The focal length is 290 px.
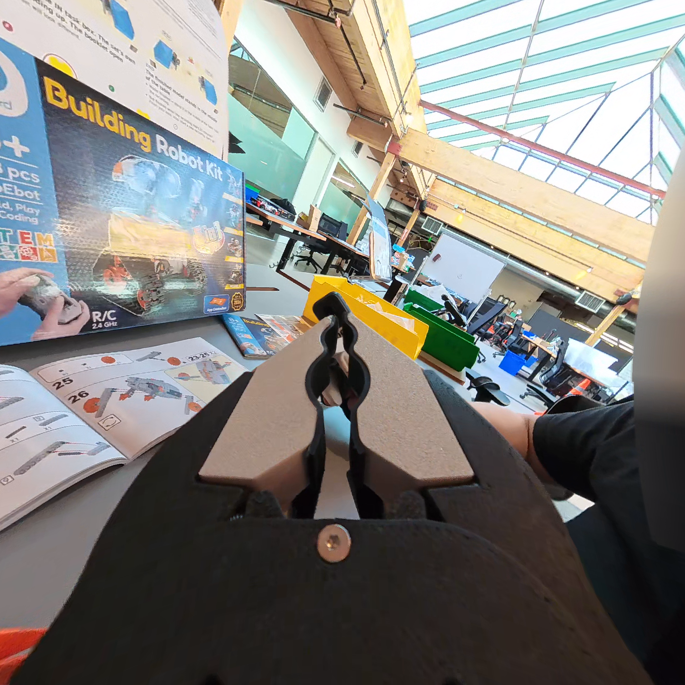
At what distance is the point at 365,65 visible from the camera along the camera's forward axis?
14.663 feet

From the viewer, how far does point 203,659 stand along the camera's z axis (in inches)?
1.52

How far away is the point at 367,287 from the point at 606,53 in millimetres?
5855

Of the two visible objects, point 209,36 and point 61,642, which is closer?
point 61,642

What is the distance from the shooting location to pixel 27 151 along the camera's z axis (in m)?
0.23

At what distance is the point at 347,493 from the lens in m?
0.29

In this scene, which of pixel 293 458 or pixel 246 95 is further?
pixel 246 95

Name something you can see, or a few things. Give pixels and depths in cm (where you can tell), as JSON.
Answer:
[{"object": "kit box", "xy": [122, 229], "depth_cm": 29.9}, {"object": "table", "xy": [44, 556], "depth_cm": 15.6}, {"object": "open booklet", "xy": [92, 411], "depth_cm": 23.3}, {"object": "bins", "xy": [374, 322]}]

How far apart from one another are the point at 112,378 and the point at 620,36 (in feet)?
22.28

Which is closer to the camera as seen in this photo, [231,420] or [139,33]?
[231,420]

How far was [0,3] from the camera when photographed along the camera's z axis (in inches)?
9.90

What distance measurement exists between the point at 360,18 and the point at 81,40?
4962 mm

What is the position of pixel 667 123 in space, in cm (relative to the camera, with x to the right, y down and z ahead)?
(515.8, -348.1, 456.3)

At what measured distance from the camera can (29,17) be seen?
0.880 feet

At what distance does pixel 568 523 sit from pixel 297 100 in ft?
21.32

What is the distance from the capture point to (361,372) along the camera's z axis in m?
0.10

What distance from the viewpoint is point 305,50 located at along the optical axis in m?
4.63

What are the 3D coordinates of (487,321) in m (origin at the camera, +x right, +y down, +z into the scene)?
(1.233, -0.180, 2.438)
